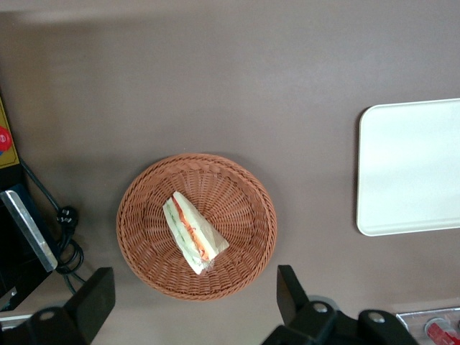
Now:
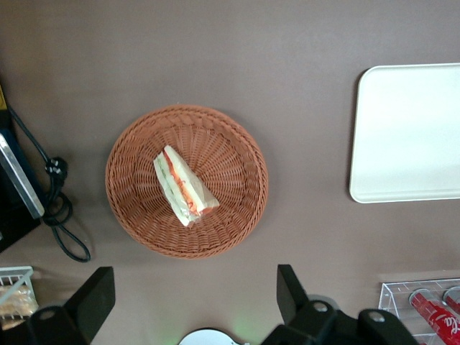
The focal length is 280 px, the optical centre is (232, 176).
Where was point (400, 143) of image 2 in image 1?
[404, 176]
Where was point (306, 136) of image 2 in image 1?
[311, 174]
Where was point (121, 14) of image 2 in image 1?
[127, 69]
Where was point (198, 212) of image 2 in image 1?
[210, 260]
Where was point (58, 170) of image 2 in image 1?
[69, 220]
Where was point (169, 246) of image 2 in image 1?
[181, 289]
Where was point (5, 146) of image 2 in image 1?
[18, 201]
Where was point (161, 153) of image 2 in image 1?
[170, 199]
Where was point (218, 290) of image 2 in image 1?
[230, 328]
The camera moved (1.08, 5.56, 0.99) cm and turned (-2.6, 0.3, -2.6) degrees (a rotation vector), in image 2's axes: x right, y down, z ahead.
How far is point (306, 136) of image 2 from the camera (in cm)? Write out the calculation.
Match in image 1: (311, 174)
Lens distortion: small
With the camera's turn undone = (311, 174) rotated by (2.6, -0.3, 2.6) degrees = (310, 165)
Shift in y = 165 - 136 = 29 px
Pixels from centre = 165 - 176 = -11 px
Depth = (focal length · move down - pixels from centre · move ahead) / shift = (280 · 5.56 - (-11) · 0.99) / 29 = (1556.8 - (-10.89)) / 29 = 1567.69 / 29 = 54.1 cm
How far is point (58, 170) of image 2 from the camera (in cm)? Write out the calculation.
Match in image 1: (69, 220)
Lens distortion: small
With the camera's turn undone = (69, 220) rotated by (2.6, -0.3, 2.6) degrees = (66, 200)
Shift in y = 200 - 170 = 30 px
Pixels from centre = 200 - 176 = 24 px
Depth = (focal length · move down - pixels from centre · move ahead) / shift = (280 · 5.56 - 24 · 0.99) / 30 = (1556.8 - 23.76) / 30 = 1533.04 / 30 = 51.1 cm
